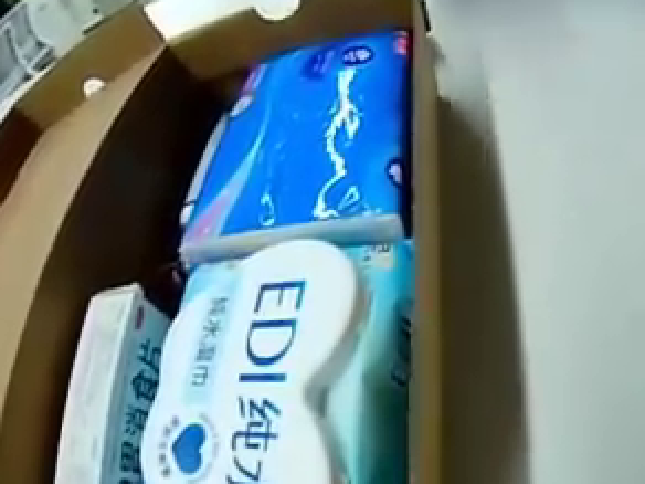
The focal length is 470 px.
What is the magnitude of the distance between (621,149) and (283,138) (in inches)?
6.97

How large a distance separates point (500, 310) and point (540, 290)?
0.067ft

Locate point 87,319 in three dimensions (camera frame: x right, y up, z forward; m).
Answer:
(-0.102, -0.027, 0.182)

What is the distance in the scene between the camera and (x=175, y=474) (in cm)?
13.0

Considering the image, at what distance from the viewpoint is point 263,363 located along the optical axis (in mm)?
140

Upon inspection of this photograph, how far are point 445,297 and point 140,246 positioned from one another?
15.2cm

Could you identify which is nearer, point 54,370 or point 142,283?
point 54,370

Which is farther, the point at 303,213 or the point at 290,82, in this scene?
the point at 290,82

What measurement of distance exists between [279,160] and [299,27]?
10.1 centimetres

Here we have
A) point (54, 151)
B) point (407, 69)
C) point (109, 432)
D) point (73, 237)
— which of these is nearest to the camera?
point (109, 432)

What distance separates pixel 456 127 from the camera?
0.262 m

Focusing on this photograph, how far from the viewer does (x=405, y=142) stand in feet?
0.620

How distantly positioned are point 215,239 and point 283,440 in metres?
0.095

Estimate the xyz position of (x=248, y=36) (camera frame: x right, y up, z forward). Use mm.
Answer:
(-47, 123, 257)

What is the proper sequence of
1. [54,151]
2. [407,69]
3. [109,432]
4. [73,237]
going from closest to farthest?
[109,432] → [73,237] → [407,69] → [54,151]

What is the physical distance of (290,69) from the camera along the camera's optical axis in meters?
0.244

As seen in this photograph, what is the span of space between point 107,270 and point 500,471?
19.2 cm

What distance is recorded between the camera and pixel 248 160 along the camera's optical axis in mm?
210

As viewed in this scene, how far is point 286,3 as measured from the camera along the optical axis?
46.3cm

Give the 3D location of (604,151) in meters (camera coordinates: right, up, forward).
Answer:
(0.147, 0.058, 0.220)

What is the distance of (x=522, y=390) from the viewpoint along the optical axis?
0.164 metres

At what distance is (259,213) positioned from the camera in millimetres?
189

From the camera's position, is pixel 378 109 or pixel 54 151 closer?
pixel 378 109
